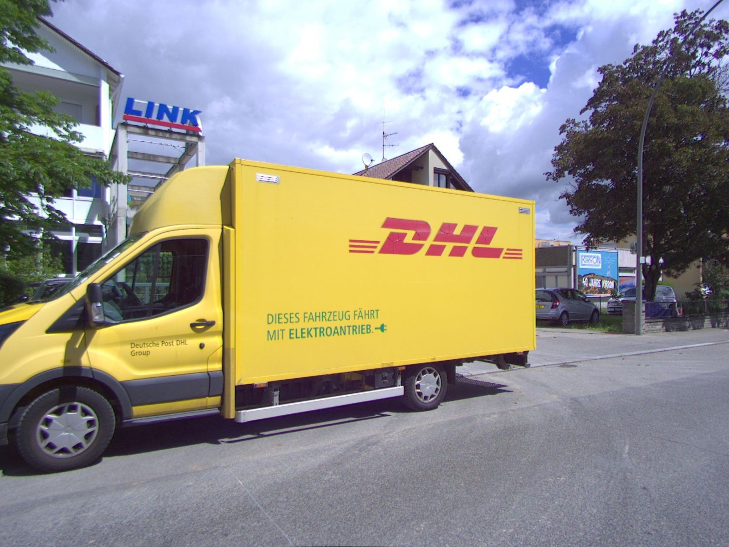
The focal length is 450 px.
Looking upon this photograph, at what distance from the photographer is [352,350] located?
5080 mm

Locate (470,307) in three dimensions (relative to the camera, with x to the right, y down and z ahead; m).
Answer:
(1.44, 0.45, 6.14)

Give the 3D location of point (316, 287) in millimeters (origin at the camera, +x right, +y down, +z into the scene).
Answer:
(-523, 144, 4848)

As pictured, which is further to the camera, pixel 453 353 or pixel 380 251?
pixel 453 353

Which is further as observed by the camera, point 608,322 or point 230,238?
point 608,322

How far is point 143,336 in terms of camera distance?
3958 mm

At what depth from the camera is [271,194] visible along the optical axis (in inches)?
180

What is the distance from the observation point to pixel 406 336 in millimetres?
5489

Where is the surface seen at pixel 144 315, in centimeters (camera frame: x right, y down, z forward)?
(-200, 37, 399)

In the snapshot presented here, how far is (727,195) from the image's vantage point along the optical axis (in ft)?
59.3

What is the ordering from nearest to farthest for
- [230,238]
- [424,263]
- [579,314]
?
[230,238], [424,263], [579,314]

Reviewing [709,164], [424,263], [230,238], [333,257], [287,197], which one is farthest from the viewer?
[709,164]

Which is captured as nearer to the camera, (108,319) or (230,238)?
(108,319)

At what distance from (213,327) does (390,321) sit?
208 centimetres

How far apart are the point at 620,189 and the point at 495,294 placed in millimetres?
15384

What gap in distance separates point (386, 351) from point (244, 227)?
2.19 metres

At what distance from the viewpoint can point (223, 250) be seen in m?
4.30

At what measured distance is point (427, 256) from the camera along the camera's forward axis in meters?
5.72

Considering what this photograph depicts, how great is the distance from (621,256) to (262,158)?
3744 cm

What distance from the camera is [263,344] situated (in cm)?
449

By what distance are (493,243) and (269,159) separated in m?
3.43

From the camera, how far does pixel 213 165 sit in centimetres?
443

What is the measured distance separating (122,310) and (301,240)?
1831mm
